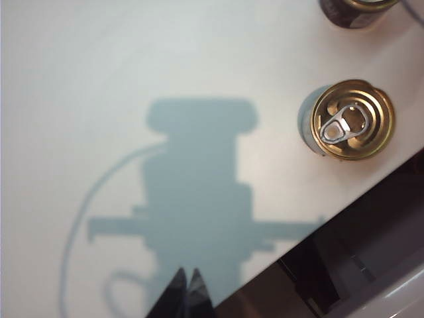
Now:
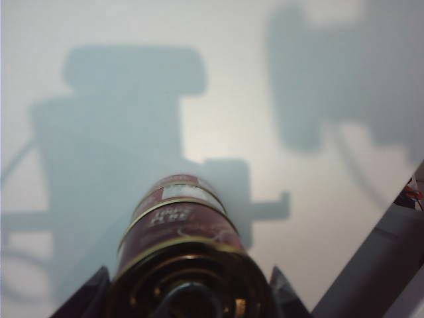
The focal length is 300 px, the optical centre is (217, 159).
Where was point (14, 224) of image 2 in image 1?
out of view
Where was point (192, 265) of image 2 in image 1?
moved
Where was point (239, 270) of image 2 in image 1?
moved
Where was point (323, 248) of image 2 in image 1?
out of view
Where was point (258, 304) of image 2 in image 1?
on the gripper
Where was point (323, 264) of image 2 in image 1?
out of view
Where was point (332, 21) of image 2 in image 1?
out of view
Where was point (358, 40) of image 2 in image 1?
out of view
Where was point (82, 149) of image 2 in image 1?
out of view
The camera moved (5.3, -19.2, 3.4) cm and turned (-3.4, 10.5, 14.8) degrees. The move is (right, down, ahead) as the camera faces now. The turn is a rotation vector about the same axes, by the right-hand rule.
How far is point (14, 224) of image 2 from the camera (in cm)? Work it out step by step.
Match in image 1: out of view, so can't triangulate
Depth by eye ≈ 19.0 cm
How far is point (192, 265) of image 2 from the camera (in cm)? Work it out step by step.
Match in image 1: it moved, so can't triangulate
Depth by eye ≈ 9.7 cm
